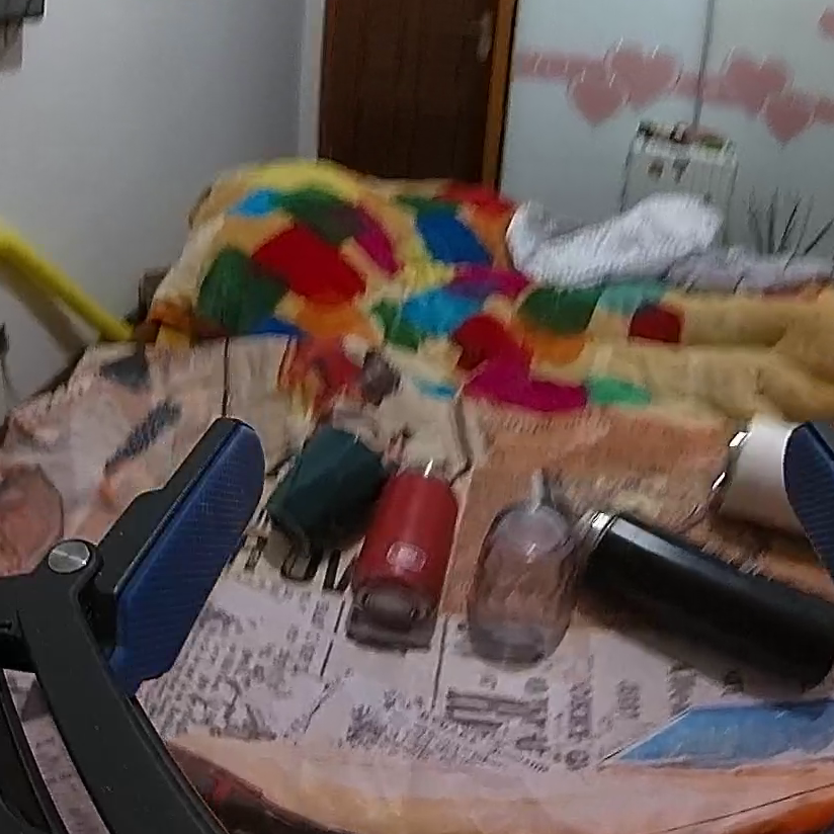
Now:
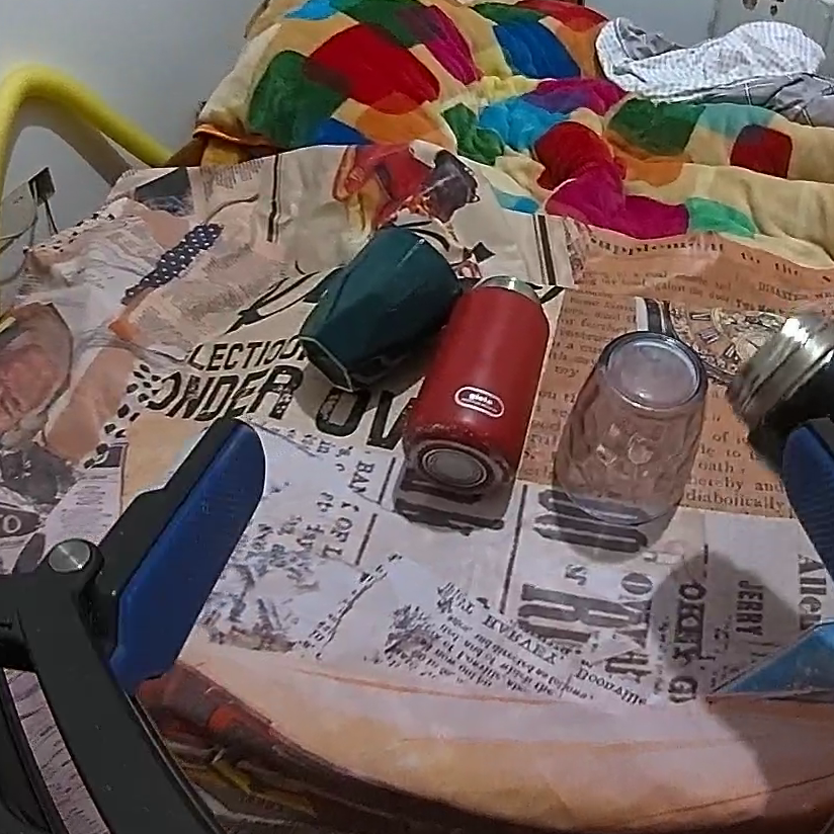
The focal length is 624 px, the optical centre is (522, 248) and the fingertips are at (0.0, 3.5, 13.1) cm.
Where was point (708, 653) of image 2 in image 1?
[596, 733]
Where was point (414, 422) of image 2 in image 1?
[358, 573]
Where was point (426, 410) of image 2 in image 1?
[366, 563]
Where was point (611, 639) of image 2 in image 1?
[518, 725]
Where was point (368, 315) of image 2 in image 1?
[319, 492]
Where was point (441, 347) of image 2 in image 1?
[376, 517]
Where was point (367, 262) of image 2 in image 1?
[314, 451]
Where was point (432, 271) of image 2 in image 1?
[365, 461]
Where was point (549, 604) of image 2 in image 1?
[468, 702]
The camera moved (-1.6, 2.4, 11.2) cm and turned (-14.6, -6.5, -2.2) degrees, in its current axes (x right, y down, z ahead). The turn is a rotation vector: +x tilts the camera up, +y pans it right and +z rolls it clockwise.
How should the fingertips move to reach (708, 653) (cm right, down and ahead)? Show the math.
Same point in image 1: (596, 733)
Lens distortion: too large to triangulate
Depth: about 23.8 cm
Right of the camera: about 8.8 cm
Down from the camera: about 19.0 cm
From the fingertips = (right, down, depth) - fingertips = (8.8, 19.0, 23.8) - (0.0, 3.5, 13.1) = (8.8, 15.5, 10.7) cm
Between the fingers? no
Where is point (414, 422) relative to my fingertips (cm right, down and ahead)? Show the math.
Same point in image 1: (358, 573)
Lens distortion: too large to triangulate
Depth: about 28.7 cm
Right of the camera: about -5.2 cm
Down from the camera: about 8.3 cm
From the fingertips = (right, down, depth) - fingertips = (-5.2, 8.3, 28.7) - (0.0, 3.5, 13.1) = (-5.2, 4.8, 15.6) cm
Between the fingers? no
